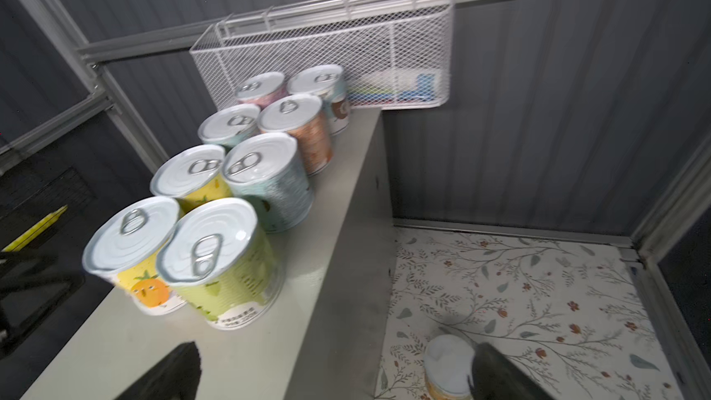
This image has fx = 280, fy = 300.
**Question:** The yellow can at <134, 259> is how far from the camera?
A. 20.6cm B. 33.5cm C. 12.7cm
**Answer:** A

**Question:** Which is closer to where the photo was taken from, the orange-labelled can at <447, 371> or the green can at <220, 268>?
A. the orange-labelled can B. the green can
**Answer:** B

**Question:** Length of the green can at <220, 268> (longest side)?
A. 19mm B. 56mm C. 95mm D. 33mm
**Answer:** C

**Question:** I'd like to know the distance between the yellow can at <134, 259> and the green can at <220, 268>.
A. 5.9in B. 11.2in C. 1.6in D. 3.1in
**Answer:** D

